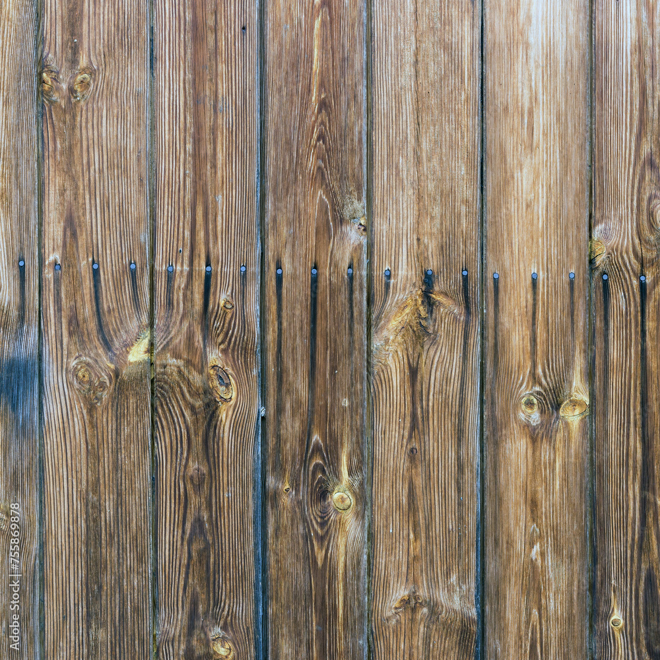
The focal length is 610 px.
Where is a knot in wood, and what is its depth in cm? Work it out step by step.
Location: (90, 380)
Edges: (75, 359), (102, 400)
Size in pixels = sqrt((102 - 75)^2 + (400 - 359)^2) = 49 px
Physical size ≈ 5.5 cm
Depth = focal length * physical size / size in pixels = 610 * 5.5 / 49 = 68.5 cm
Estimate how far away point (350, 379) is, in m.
0.68
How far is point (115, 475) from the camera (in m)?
0.68
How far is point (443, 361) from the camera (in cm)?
68.3
